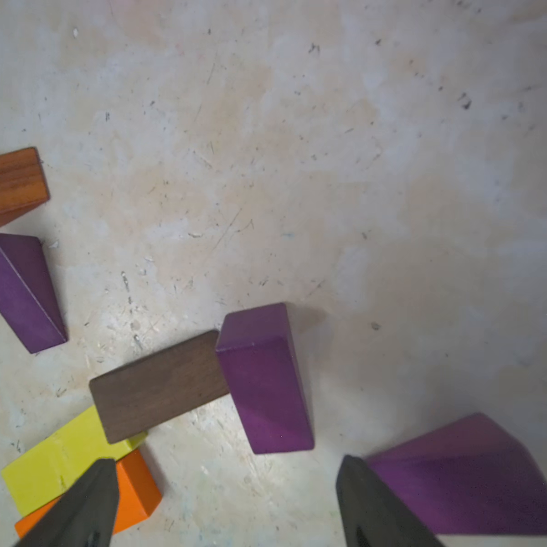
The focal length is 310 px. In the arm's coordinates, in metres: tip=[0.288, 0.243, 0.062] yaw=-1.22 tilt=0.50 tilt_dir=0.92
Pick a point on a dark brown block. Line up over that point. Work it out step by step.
Dark brown block: at (157, 386)
Going straight down, the gripper lands at: (255, 417)
Offset right in the picture: about -0.048 m
Offset up in the picture: about 0.007 m
Picture right, in the arm's axes = (cos(yaw), sin(yaw)) = (cos(-1.22), sin(-1.22)) = (0.344, -0.939)
Picture up, in the arm's axes = (-sin(yaw), cos(yaw)) = (0.939, 0.344)
Move = offset right * picture right + offset up * picture up = -0.048 * (0.344, -0.939) + 0.007 * (0.939, 0.344) = (-0.010, 0.047) m
Goal = tip + move = (0.288, 0.243) + (-0.010, 0.047) = (0.278, 0.290) m
Length of the move = sqrt((-0.010)^2 + 0.047^2) = 0.048 m
Lined up already (within 0.02 m)? 0.048 >= 0.02, so no
